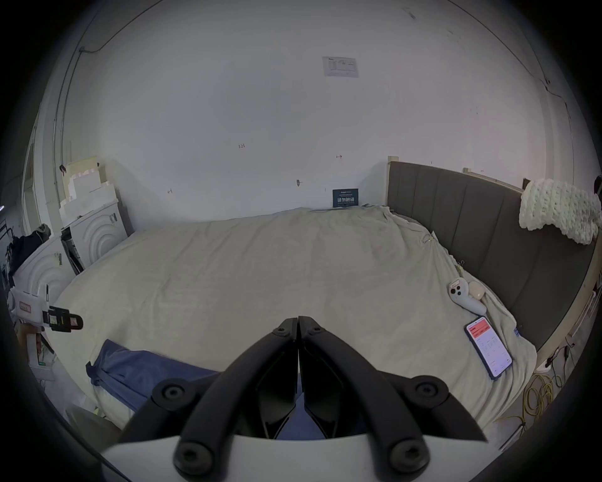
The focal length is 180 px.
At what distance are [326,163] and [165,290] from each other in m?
1.09

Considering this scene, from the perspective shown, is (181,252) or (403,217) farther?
(403,217)

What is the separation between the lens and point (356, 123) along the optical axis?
0.94 m

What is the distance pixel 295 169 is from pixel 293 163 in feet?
0.14

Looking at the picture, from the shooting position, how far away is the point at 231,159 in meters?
1.03

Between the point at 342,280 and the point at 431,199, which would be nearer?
the point at 342,280

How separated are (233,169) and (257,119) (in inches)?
14.24

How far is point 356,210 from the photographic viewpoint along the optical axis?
1.03 meters

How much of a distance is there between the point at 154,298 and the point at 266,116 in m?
1.11

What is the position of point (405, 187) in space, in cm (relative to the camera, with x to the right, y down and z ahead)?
(54.6, -28.2, 81.1)

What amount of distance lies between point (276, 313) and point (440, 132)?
158.9 cm

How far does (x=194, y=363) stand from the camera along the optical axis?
0.28 meters

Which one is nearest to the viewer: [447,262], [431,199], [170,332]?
[170,332]

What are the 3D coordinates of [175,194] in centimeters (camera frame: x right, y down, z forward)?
(-96.1, -35.6, 111.2)

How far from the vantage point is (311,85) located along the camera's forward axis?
0.83 m

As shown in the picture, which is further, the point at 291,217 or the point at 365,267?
the point at 291,217

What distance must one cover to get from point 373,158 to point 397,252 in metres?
0.77

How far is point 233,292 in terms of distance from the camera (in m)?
0.48

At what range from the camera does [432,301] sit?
36.5 cm

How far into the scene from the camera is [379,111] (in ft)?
2.94

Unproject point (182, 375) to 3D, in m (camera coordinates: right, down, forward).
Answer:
(-0.249, 0.280, 0.248)

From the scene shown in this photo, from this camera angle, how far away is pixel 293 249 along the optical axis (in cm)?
67.4

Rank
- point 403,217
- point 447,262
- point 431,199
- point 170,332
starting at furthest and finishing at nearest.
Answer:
point 403,217 → point 431,199 → point 447,262 → point 170,332
